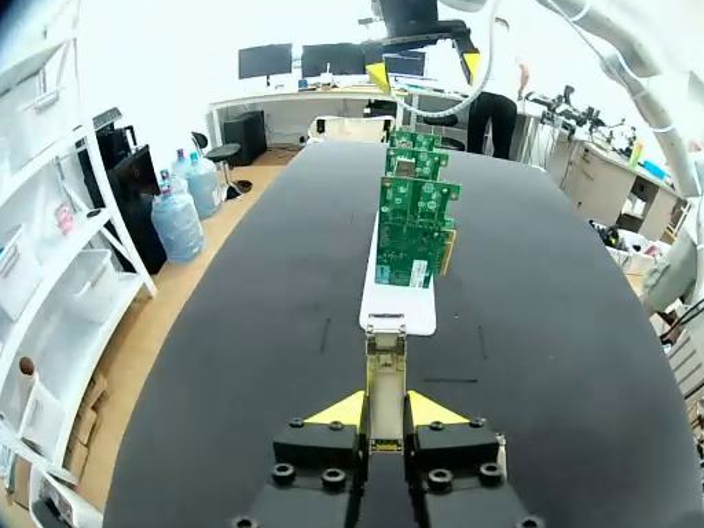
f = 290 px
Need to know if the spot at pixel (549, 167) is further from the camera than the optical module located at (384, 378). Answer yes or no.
yes
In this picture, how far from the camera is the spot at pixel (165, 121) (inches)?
66.5 in or so.
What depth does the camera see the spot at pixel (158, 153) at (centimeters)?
The spot at pixel (158, 153) sits about 171.0 cm away.
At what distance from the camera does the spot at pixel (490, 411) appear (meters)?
About 0.214 m.
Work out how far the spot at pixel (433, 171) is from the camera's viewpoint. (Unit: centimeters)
It's roughly 28.3 cm from the lens.
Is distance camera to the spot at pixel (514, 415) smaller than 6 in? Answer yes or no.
no
